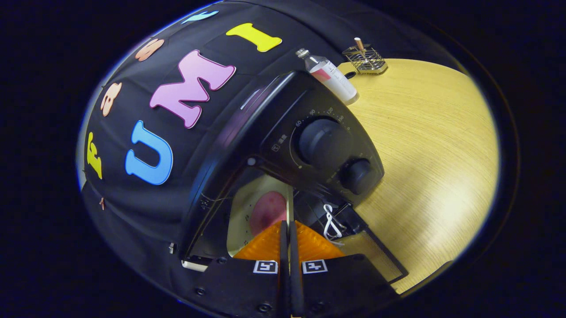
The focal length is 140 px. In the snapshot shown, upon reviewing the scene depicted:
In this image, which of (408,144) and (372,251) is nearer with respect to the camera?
(372,251)

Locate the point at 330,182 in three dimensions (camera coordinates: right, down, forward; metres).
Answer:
(0.038, 0.018, 0.121)

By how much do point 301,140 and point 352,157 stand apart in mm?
55

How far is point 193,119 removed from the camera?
1.615ft

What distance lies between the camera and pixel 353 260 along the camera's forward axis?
0.058 metres

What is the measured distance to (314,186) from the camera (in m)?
0.118

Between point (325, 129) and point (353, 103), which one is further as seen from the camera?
point (353, 103)

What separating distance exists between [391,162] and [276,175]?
18.6cm

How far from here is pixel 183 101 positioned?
0.440m

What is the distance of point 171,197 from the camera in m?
0.553

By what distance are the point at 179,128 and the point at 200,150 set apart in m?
0.159

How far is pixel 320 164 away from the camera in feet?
0.320

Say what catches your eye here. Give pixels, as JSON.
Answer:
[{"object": "wooden table", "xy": [433, 146]}]

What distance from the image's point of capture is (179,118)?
1.524ft

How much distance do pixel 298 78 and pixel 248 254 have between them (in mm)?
134

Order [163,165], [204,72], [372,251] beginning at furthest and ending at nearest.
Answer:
[163,165], [204,72], [372,251]

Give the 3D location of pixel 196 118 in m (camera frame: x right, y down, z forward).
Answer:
(-0.384, -0.226, 0.495)

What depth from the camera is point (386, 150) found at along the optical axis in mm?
195
